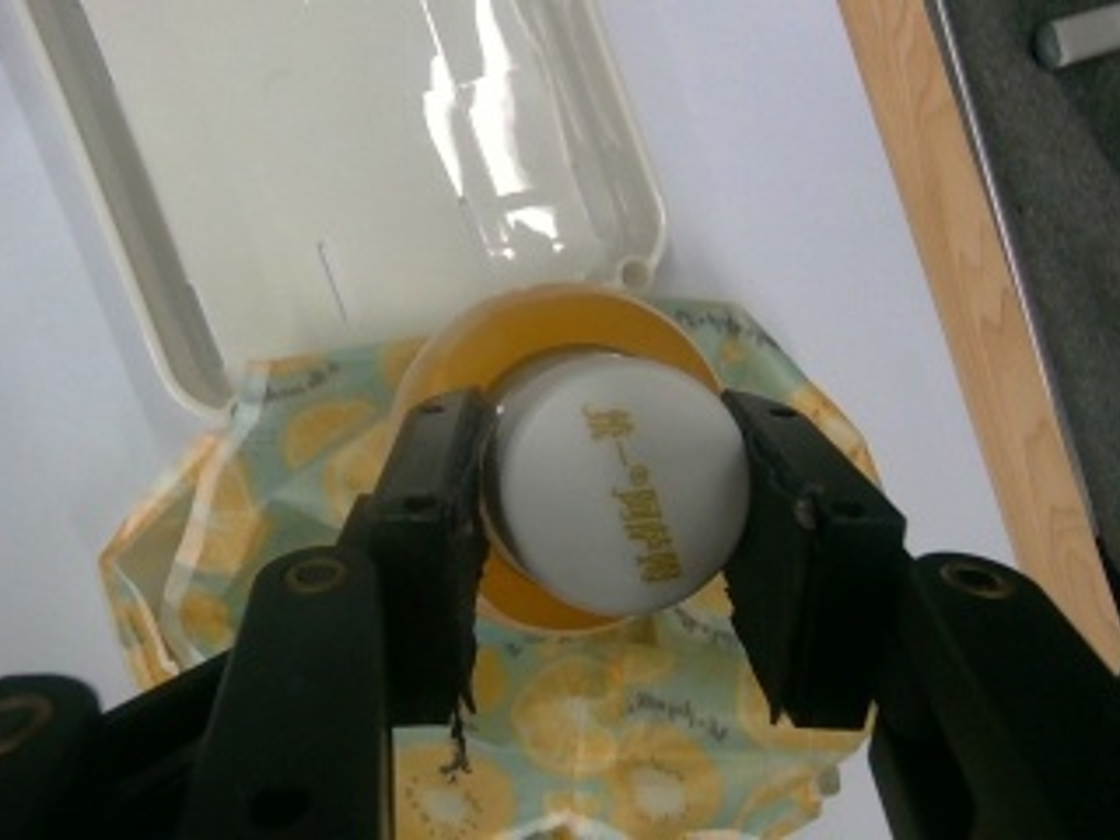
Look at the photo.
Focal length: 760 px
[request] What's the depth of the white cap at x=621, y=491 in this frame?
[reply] 89 mm
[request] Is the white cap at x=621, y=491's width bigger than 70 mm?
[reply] no
